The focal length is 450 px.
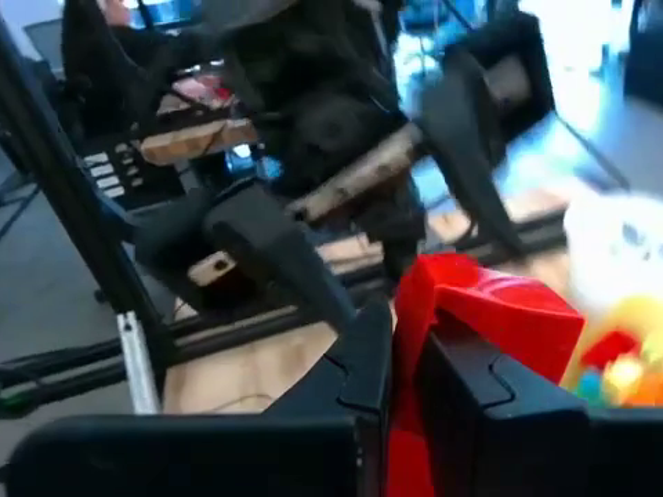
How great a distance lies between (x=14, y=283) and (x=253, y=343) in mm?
2799

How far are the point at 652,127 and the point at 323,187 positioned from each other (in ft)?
11.381

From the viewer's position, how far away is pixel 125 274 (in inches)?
21.96

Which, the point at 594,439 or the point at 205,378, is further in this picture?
the point at 205,378

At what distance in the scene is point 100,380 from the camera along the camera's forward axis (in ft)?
2.076

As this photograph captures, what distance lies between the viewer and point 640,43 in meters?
3.015

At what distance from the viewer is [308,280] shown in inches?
6.44

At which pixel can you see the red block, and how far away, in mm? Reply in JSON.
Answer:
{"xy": [485, 325], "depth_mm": 87}

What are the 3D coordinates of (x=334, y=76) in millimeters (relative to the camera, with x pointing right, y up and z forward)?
(2, 71, 186)

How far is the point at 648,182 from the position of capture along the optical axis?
2.301 meters

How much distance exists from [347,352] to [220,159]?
1.640 metres

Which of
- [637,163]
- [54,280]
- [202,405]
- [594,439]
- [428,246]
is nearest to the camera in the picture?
[594,439]

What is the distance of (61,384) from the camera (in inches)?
24.96

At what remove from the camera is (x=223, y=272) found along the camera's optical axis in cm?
19.6

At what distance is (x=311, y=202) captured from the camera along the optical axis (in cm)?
19.3

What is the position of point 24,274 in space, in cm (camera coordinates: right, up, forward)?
(-187.1, -15.6, 288.7)

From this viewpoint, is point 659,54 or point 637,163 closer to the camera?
point 637,163

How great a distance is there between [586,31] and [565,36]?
180 millimetres
